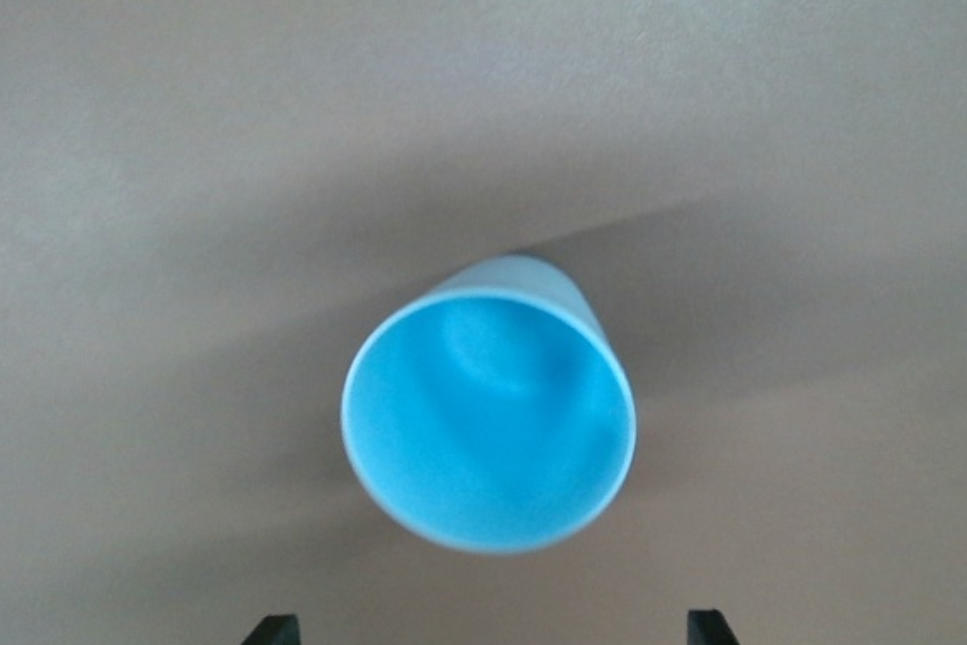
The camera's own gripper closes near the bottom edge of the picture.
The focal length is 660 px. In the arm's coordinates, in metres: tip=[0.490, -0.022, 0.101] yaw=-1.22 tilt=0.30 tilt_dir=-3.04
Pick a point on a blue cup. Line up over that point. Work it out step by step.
Blue cup: pixel (489, 425)
Where the gripper would land: (508, 554)
Gap right in the image ≈ -0.012 m
Gap up in the image ≈ 0.013 m
Image right, in the arm's axes = (cos(yaw), sin(yaw)) = (cos(-1.22), sin(-1.22)) = (0.344, -0.939)
Image up, in the arm's axes = (-sin(yaw), cos(yaw)) = (0.939, 0.344)
Move = gap right · image right + gap up · image up = -0.012 · (0.344, -0.939) + 0.013 · (0.939, 0.344) = (0.008, 0.016) m
Target = tip + move = (0.490, -0.022) + (0.008, 0.016) = (0.498, -0.006) m
Distance to move = √(0.008² + 0.016²) = 0.018 m
Lined up before the move (within 0.02 m)? 0.018 < 0.02, so yes
